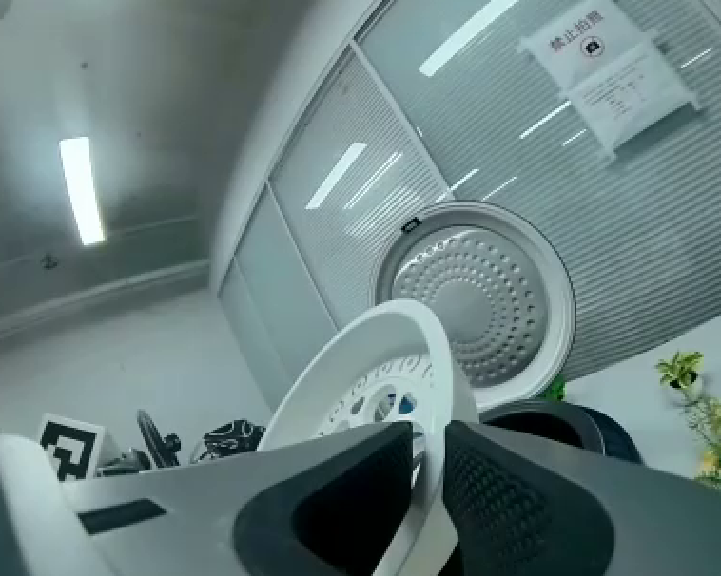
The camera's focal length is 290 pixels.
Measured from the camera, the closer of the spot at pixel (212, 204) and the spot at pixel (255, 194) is the spot at pixel (255, 194).
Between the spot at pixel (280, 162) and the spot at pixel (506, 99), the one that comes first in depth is the spot at pixel (506, 99).
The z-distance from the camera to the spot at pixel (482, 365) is 1 foot.
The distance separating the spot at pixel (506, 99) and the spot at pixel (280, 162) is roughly 5 feet.
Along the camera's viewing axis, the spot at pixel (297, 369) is 8 feet out.
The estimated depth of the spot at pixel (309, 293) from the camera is 6 feet.
